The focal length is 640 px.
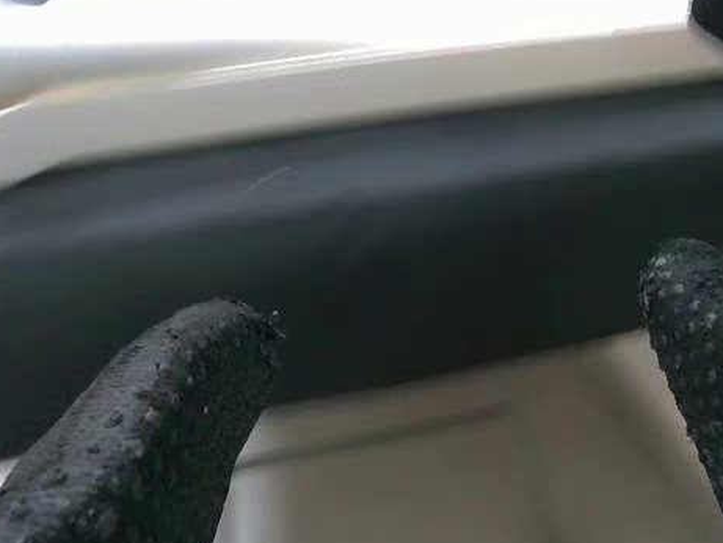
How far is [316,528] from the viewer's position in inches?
33.16

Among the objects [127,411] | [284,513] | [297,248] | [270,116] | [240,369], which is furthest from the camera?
[284,513]

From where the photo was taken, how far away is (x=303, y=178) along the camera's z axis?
26.3 cm

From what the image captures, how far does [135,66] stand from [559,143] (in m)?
0.19

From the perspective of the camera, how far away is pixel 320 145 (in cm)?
28.8

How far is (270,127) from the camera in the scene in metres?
0.31

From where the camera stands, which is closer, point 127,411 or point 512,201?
point 127,411

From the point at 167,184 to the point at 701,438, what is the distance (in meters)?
0.23

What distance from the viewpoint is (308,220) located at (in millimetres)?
245

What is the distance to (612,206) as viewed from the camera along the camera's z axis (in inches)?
10.38

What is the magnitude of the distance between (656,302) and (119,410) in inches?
2.77

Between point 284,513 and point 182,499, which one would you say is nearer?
point 182,499

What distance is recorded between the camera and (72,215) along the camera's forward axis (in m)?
0.25

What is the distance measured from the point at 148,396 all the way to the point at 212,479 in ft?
0.06

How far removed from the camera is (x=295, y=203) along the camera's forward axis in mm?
248

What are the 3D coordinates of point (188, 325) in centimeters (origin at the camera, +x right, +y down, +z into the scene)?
(-2.2, 0.7, 8.5)

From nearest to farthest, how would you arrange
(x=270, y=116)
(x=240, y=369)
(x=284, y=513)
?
(x=240, y=369) → (x=270, y=116) → (x=284, y=513)

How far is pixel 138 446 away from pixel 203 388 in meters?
0.01

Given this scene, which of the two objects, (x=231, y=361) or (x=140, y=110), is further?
(x=140, y=110)

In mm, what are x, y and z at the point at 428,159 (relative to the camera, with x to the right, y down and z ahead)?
(29, -47, 269)

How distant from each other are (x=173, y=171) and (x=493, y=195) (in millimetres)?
135

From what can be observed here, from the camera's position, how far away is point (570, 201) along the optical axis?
0.26 meters

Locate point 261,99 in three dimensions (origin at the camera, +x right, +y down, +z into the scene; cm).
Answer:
(-4.5, -7.9, 29.8)
